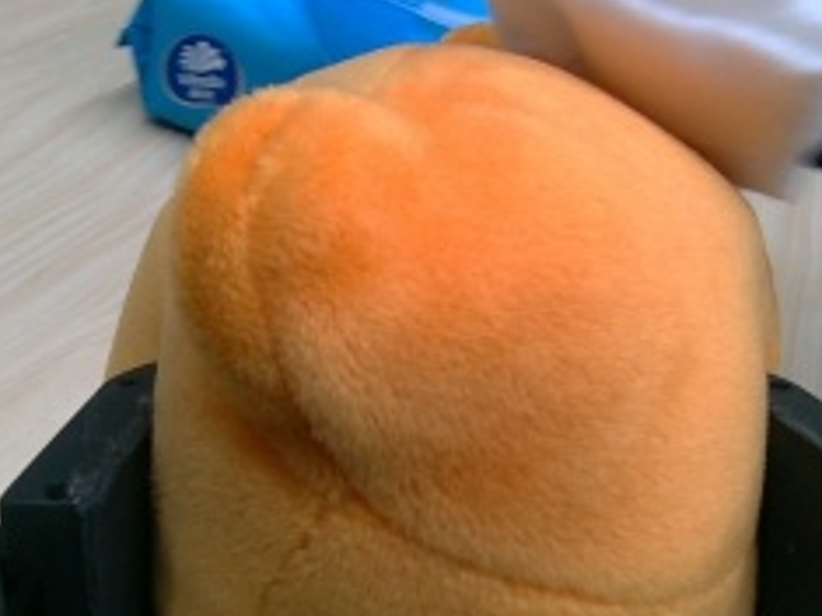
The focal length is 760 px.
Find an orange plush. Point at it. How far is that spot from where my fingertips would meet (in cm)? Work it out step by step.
Where the fingertips would meet: at (438, 408), depth: about 11.4 cm
Orange plush: at (456, 446), depth: about 6.2 cm
Forward = object depth - fingertip depth = 6.2 - 11.4 = -5.2 cm
Right of the fingertips: about -0.3 cm
Down from the fingertips: about 0.0 cm
Straight-line distance = sqrt(forward^2 + right^2 + down^2) = sqrt((-5.2)^2 + (-0.3)^2 + 0.0^2) = 5.2 cm
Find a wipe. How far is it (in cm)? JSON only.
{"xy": [697, 29], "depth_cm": 8.8}
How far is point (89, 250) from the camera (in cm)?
25.6
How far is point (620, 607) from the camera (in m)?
0.064
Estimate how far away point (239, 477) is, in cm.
6.8
